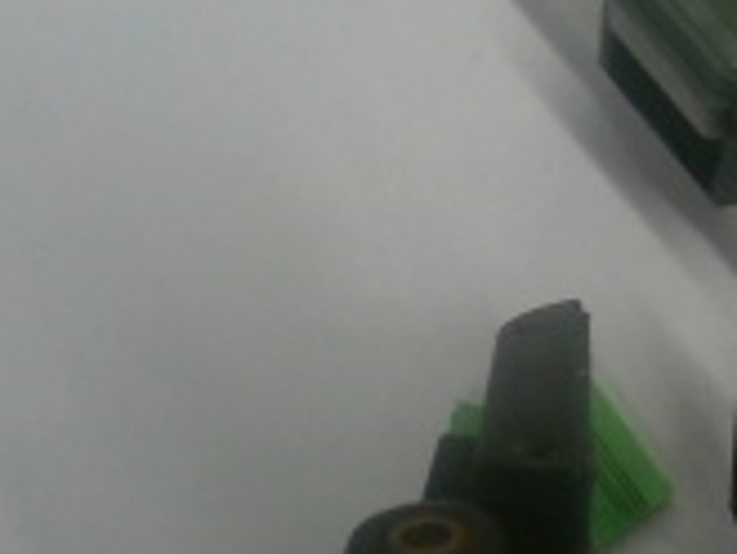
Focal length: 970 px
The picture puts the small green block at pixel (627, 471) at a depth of 115 millimeters.
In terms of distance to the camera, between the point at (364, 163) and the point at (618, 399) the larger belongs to the point at (364, 163).
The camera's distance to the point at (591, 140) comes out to 134 millimeters.
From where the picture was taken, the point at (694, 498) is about 116 millimeters away.
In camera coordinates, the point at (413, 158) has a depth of 141 millimeters.
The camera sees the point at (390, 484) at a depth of 129 millimeters.
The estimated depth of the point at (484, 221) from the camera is 135 millimeters.
